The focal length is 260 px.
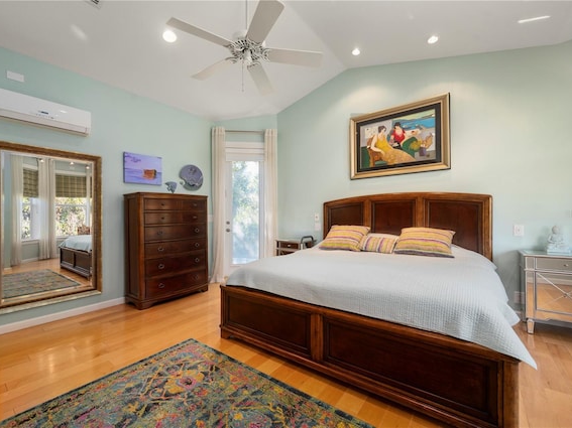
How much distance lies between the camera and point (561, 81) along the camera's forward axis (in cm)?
265

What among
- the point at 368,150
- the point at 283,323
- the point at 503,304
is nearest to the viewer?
the point at 503,304

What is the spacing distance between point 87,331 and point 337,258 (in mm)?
2536

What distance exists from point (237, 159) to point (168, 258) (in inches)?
79.4

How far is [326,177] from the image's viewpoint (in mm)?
4036

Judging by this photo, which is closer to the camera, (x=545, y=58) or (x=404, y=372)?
(x=404, y=372)

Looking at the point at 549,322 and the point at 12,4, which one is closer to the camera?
the point at 12,4

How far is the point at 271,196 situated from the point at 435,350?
10.9 feet

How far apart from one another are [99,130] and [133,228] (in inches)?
49.1

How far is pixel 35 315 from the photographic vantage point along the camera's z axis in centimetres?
263

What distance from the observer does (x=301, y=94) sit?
420cm

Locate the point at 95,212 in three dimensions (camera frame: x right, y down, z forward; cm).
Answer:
(-227, -1, 303)

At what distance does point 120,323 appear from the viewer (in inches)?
106

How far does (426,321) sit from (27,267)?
3.61m

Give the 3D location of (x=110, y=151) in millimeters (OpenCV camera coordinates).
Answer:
(-2192, -781, 3187)

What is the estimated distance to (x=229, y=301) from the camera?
2382mm

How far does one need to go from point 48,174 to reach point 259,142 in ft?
9.45

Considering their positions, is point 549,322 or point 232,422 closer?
point 232,422

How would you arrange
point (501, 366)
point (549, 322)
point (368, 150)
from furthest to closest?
point (368, 150) → point (549, 322) → point (501, 366)

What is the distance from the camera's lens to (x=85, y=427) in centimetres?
136

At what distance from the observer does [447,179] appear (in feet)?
10.3

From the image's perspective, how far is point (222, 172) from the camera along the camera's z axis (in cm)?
433

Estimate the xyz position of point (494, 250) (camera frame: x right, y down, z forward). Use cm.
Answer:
(226, 39, 291)
